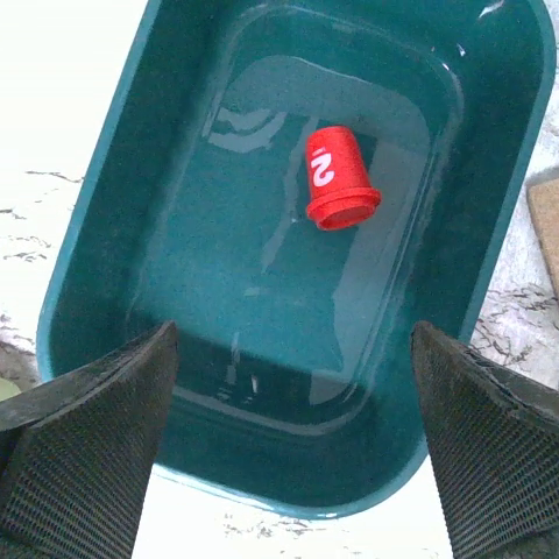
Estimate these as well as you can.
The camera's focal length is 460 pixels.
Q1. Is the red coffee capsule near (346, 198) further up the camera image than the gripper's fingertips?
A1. yes

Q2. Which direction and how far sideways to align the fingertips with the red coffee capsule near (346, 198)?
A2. 2.7 centimetres right

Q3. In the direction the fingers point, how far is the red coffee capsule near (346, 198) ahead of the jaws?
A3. 8.4 centimetres

